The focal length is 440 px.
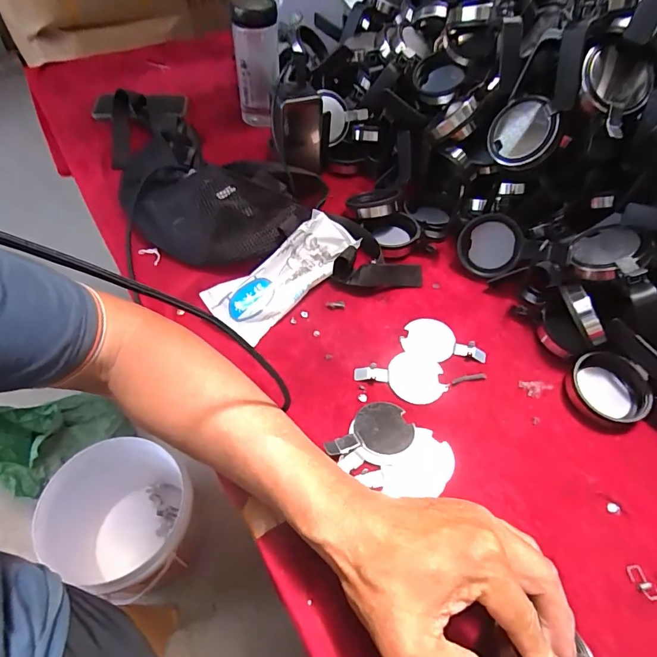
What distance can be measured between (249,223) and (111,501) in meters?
0.80

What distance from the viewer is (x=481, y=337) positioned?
1.553 feet

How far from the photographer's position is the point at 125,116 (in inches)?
27.19

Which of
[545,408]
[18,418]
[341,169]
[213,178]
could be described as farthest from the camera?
[18,418]

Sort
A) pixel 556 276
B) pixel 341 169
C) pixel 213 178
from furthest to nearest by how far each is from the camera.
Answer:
pixel 341 169, pixel 213 178, pixel 556 276

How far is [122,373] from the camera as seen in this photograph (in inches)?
13.74

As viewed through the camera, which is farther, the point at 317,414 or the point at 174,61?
the point at 174,61

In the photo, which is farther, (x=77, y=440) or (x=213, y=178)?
(x=77, y=440)

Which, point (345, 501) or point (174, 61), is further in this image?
point (174, 61)

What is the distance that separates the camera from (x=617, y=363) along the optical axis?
43.7 centimetres

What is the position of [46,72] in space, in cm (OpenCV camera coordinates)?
(-52.9, -48.0, 81.9)

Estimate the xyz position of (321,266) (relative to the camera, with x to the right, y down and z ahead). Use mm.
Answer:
(-8, -71, 501)

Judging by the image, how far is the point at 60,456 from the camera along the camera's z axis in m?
1.07

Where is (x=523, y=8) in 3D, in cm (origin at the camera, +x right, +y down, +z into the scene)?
(21.4, -35.2, 48.0)

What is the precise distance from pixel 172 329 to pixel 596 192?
1.517 feet

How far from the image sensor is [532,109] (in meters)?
0.45

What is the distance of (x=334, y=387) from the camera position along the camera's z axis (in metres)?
0.43

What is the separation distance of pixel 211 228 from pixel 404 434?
320 mm

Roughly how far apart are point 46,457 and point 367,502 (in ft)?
3.51

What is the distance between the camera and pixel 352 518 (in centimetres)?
27.9

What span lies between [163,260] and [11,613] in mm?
360

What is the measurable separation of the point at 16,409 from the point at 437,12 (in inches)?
46.18

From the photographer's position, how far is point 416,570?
9.75 inches
